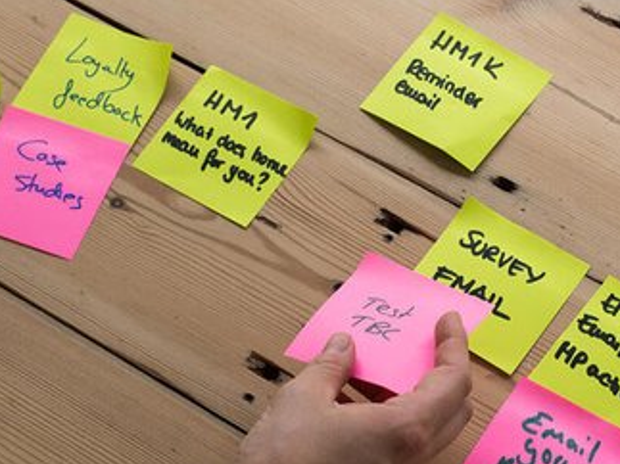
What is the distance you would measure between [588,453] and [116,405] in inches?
12.3

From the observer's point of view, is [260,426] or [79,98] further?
[79,98]

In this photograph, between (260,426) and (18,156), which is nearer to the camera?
(260,426)

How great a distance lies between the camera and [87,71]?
1.05 m

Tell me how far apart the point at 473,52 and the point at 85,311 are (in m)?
0.34

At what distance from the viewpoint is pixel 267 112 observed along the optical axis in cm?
102

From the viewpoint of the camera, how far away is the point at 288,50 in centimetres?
105

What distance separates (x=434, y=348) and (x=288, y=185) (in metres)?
0.18

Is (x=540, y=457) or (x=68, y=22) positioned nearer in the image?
(x=540, y=457)

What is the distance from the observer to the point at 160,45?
1.05 meters

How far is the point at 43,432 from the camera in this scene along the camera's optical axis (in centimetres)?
94

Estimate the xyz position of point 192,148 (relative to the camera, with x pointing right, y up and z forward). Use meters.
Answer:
(-0.08, 0.06, 1.02)

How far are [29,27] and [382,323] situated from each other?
372 millimetres

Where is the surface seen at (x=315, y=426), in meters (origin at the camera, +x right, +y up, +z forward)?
(0.00, -0.12, 0.84)

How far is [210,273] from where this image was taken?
0.98 metres

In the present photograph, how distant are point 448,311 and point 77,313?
26 cm

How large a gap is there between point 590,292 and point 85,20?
0.43m

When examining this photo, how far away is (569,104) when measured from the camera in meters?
1.02

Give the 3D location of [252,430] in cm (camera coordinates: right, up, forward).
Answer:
(-4, -12, 88)

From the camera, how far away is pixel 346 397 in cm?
91

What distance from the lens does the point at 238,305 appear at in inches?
38.1
